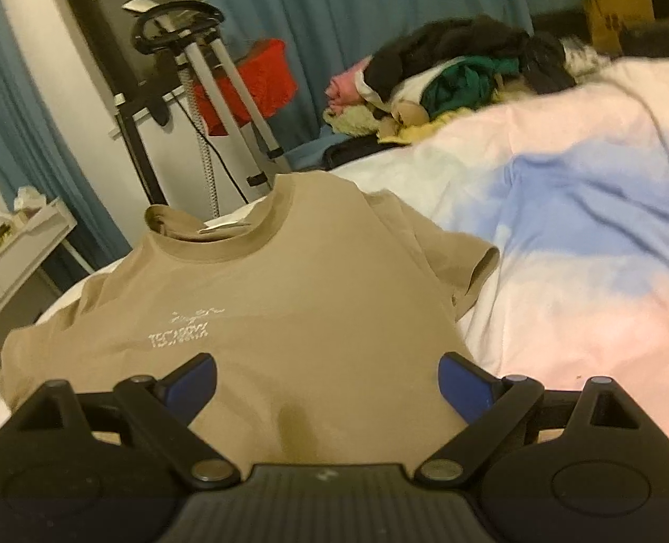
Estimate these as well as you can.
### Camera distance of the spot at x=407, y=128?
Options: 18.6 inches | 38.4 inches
38.4 inches

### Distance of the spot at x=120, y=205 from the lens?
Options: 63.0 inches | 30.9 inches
63.0 inches

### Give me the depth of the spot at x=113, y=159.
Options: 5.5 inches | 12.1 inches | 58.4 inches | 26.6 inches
58.4 inches

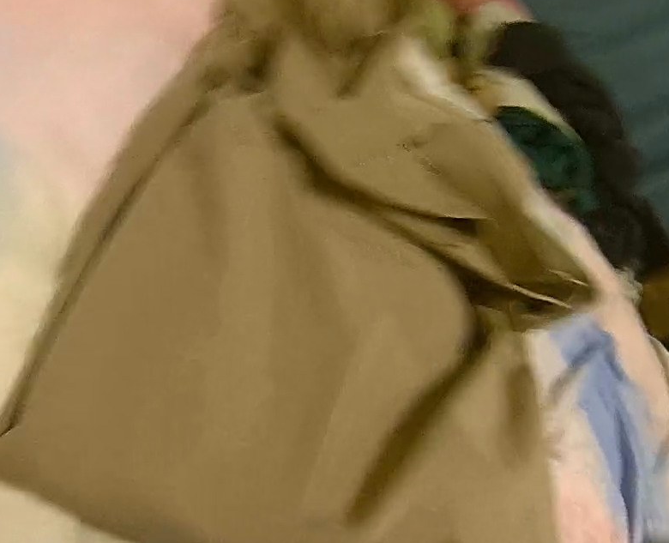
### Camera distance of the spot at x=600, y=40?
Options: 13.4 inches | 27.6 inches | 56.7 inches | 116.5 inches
56.7 inches

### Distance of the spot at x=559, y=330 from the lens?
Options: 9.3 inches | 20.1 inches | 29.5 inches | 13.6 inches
20.1 inches

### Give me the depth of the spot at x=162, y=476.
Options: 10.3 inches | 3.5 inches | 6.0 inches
6.0 inches

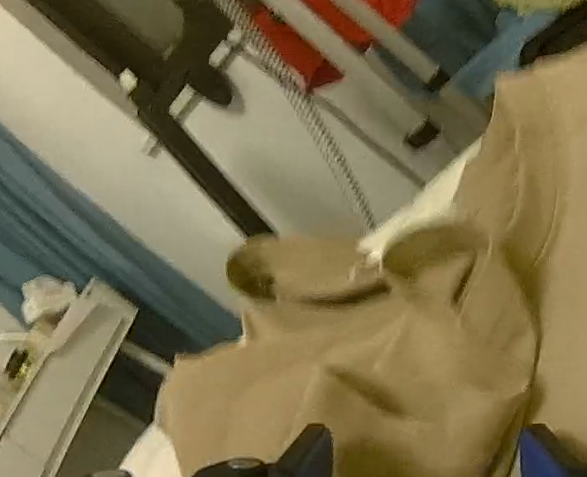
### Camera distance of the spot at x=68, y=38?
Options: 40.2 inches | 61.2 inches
61.2 inches

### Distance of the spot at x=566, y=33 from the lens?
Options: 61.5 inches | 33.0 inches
33.0 inches

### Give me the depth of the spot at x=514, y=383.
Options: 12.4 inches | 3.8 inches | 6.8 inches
6.8 inches

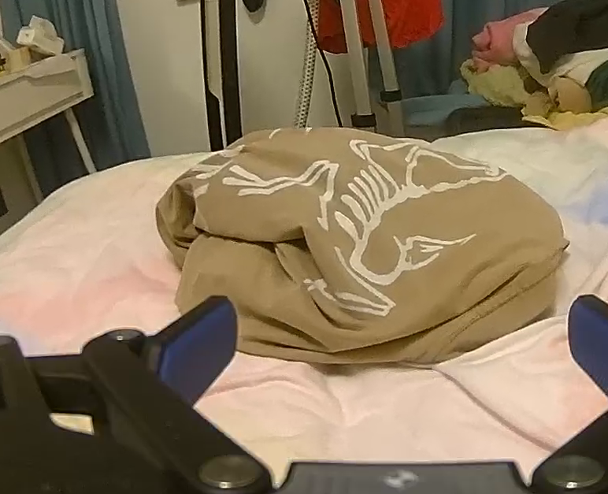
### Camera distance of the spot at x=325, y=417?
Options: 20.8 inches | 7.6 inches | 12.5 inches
12.5 inches

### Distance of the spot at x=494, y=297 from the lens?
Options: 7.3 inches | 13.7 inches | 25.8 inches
13.7 inches

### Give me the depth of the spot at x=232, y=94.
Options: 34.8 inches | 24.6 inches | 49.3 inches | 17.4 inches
49.3 inches

